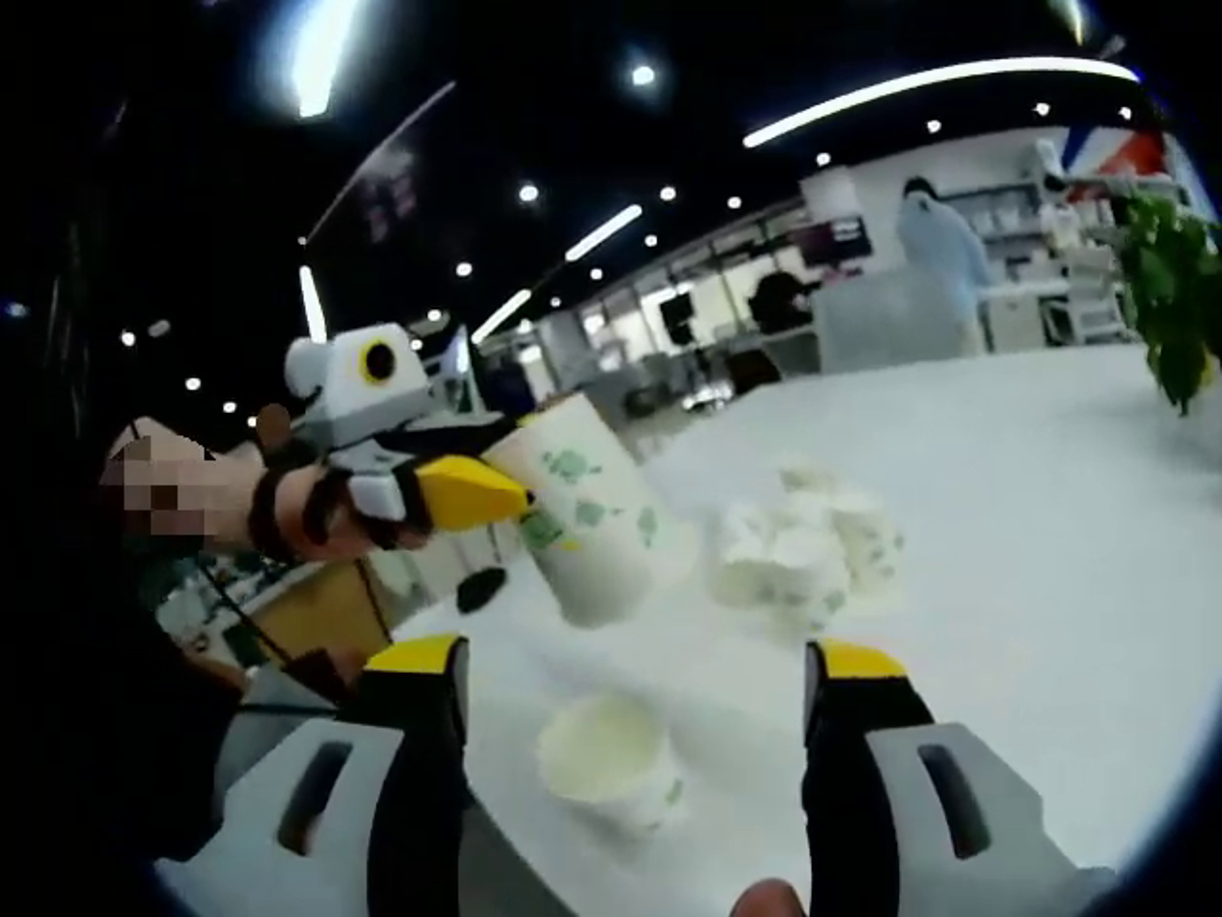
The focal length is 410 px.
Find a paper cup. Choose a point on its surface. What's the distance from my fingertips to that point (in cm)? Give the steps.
Where the fingertips would meet: pixel (665, 631), depth ~ 12.8 cm
Paper cup: pixel (604, 543), depth ~ 15.1 cm
Ahead = object depth - fingertip depth = 15.1 - 12.8 = 2.3 cm
Right of the fingertips ~ -2.2 cm
Down from the fingertips ~ -2.6 cm
Distance = sqrt(ahead**2 + right**2 + down**2) = sqrt(2.3**2 + (-2.2)**2 + (-2.6)**2) = 4.1 cm
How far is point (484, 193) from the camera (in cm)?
292.0
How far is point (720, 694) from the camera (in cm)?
26.0
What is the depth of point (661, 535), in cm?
15.8
